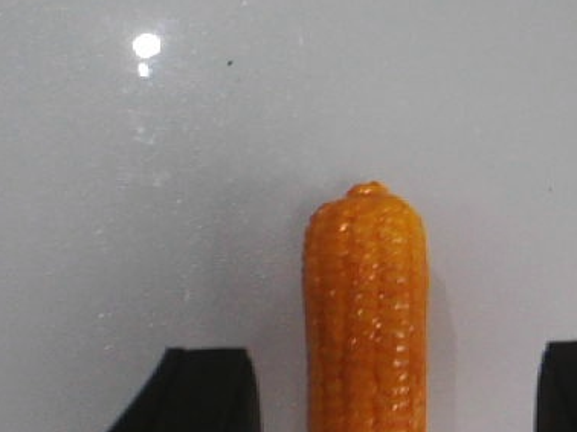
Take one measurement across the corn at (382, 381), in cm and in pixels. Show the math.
Actual span ≈ 3.7 cm
Endpoints: (310, 381), (425, 381)
Apparent span = 425 − 310 = 115 px
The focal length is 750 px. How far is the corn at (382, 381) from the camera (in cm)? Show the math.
Distance = focal length × actual span / apparent span = 750 × 3.7 / 115 = 24.1 cm
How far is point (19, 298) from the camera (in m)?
0.281
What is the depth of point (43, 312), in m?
0.279
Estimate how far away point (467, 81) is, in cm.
31.6
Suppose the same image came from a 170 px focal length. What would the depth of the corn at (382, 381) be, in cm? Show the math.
Distance = focal length × actual span / apparent span = 170 × 3.7 / 115 = 5.5 cm
